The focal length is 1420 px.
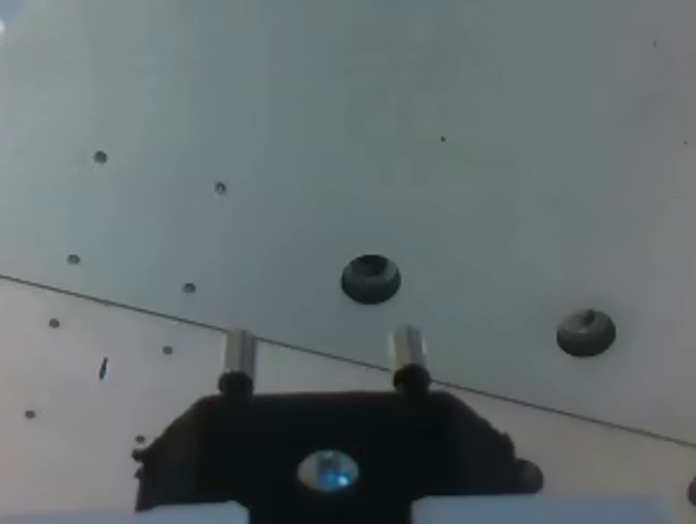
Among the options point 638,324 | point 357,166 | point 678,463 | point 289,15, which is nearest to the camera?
point 289,15

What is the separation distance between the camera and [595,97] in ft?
1.336

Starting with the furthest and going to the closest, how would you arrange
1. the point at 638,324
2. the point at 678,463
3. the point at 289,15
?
the point at 678,463 > the point at 638,324 > the point at 289,15

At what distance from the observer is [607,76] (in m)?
0.404

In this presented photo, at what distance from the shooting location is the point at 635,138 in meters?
0.414

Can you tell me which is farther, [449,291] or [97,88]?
[449,291]

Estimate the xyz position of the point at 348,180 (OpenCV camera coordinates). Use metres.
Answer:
(0.000, -0.024, 0.418)

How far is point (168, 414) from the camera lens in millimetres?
460

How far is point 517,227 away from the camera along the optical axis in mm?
429

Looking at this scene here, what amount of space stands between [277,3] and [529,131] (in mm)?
82

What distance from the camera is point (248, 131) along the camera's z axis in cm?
40.8

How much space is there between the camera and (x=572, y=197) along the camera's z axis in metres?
0.424

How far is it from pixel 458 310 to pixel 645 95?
87mm

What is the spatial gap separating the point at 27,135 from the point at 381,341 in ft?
0.409

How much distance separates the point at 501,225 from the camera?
1.404ft

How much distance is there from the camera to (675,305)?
0.446 metres

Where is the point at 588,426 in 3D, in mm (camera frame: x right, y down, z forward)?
(76, 51, 470)

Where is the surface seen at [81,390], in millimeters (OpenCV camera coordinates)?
(-83, 40, 454)

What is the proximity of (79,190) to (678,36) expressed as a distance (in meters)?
0.174

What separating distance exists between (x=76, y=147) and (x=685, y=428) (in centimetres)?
21.2

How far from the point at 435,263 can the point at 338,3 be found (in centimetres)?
8.8

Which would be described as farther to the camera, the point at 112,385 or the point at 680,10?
the point at 112,385

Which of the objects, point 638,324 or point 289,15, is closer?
point 289,15
